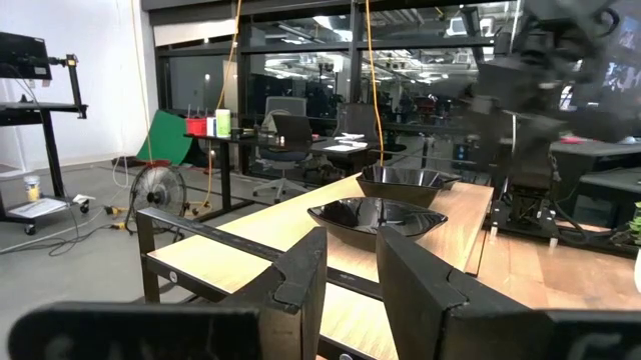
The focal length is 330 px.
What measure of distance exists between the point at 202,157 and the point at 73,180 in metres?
1.484

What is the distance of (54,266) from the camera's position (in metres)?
2.072

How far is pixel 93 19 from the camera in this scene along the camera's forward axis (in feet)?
12.348

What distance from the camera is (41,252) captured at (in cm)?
224.0

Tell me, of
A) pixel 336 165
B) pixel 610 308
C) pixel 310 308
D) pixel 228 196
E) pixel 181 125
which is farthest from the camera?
pixel 181 125

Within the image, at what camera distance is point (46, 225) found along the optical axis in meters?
2.696

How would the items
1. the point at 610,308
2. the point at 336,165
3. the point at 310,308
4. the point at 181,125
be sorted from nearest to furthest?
the point at 310,308 < the point at 610,308 < the point at 336,165 < the point at 181,125

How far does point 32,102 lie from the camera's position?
2806 mm

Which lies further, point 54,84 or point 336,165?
point 54,84

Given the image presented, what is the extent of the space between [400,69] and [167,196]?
2.813 meters

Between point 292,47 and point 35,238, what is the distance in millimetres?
3209

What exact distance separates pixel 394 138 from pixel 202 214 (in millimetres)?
2266

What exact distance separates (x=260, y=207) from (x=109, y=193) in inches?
68.10

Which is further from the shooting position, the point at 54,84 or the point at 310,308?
the point at 54,84

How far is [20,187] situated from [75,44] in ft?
5.767

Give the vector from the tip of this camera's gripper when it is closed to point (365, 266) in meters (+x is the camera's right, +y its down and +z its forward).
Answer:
(0.046, 0.092, 0.323)

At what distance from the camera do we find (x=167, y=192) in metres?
2.564

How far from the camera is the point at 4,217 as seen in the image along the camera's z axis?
2585mm

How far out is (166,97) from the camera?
479.8 cm

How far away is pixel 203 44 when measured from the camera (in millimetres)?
4389

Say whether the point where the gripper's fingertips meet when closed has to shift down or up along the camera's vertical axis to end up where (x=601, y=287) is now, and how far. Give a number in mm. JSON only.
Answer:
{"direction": "down", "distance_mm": 142}

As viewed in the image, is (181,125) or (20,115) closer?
(20,115)

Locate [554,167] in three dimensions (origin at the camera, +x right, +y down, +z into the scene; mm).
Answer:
(447, -31, 622)

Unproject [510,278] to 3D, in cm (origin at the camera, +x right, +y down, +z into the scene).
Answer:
(29.7, 15.1, 51.1)

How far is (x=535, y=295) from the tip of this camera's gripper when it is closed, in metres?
0.486

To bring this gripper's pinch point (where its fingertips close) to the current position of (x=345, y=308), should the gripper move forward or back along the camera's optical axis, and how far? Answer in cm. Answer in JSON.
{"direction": "forward", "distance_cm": 23.2}

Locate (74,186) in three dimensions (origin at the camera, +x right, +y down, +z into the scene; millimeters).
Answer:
(-2793, 35, 3605)
